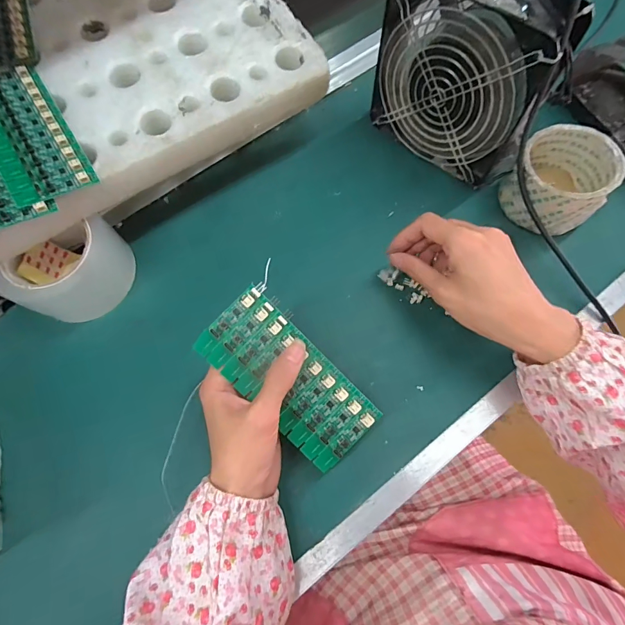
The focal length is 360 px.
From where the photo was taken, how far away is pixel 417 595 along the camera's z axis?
35.1 cm

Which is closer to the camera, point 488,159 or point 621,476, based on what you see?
point 621,476

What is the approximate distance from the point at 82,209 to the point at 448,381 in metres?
0.35

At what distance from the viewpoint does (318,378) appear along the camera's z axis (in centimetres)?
27.0

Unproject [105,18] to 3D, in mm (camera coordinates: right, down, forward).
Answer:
(-201, -284, 346)

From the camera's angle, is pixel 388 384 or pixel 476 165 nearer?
pixel 388 384

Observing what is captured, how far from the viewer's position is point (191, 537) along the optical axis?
23.1cm

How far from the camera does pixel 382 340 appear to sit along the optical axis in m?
0.34

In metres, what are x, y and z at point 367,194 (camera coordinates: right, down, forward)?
(0.059, -0.126, 0.394)

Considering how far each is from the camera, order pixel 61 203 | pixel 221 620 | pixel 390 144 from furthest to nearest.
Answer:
1. pixel 390 144
2. pixel 61 203
3. pixel 221 620

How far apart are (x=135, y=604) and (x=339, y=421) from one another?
174 mm

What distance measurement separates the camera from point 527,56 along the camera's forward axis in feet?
0.91

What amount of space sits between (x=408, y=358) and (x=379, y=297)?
6.5cm

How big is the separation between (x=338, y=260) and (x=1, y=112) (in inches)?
12.36

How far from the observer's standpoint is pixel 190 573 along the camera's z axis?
22.3cm

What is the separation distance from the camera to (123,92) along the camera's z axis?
0.32 metres

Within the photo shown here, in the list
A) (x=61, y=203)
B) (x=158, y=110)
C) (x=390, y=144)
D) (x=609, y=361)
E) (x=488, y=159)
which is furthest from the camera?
(x=390, y=144)

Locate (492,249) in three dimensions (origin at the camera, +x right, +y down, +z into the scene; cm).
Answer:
(12.9, -4.5, 26.7)

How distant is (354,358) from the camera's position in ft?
1.09

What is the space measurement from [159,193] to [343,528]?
14.90 inches

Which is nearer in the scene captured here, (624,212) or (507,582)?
(507,582)

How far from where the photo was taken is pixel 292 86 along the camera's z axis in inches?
13.27

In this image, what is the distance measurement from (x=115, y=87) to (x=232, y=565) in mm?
393
